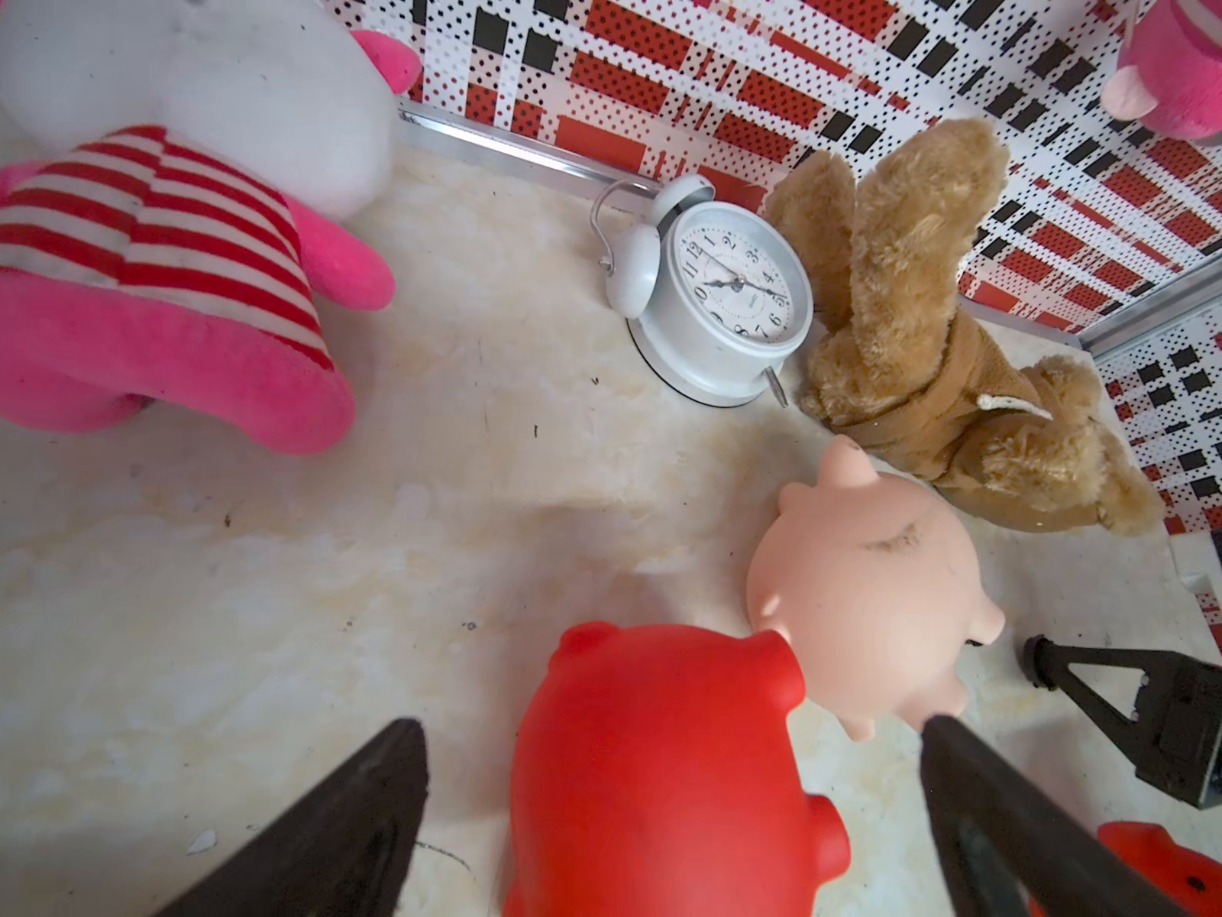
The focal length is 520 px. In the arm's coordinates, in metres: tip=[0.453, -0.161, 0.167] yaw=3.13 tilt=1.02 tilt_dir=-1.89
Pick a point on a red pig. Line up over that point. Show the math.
Red pig: at (660, 777)
Spot straight below the gripper: (555, 742)
Gap right in the image ~ 0.025 m
Gap up in the image ~ -0.008 m
Image right, in the arm's axes = (cos(yaw), sin(yaw)) = (cos(3.13), sin(3.13)) = (-1.000, 0.012)
Image up, in the arm's axes = (-sin(yaw), cos(yaw)) = (-0.012, -1.000)
Move = gap right * image right + gap up * image up = 0.025 * (-1.000, 0.012) + (-0.008) * (-0.012, -1.000) = (-0.025, 0.008) m
Target = tip + move = (0.453, -0.161) + (-0.025, 0.008) = (0.428, -0.153) m
Distance to move = sqrt((-0.025)**2 + 0.008**2) = 0.026 m
Lined up before the move (within 0.02 m)? 0.026 >= 0.02, so no
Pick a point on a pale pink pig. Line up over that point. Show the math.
Pale pink pig: at (874, 594)
Spot straight below the gripper: (555, 742)
Gap right in the image ~ 0.132 m
Gap up in the image ~ 0.054 m
Image right, in the arm's axes = (cos(yaw), sin(yaw)) = (cos(3.13), sin(3.13)) = (-1.000, 0.012)
Image up, in the arm's axes = (-sin(yaw), cos(yaw)) = (-0.012, -1.000)
Move = gap right * image right + gap up * image up = 0.132 * (-1.000, 0.012) + 0.054 * (-0.012, -1.000) = (-0.133, -0.052) m
Target = tip + move = (0.453, -0.161) + (-0.133, -0.052) = (0.320, -0.213) m
Distance to move = sqrt((-0.133)**2 + (-0.052)**2) = 0.143 m
Lined up before the move (within 0.02 m)? 0.143 >= 0.02, so no
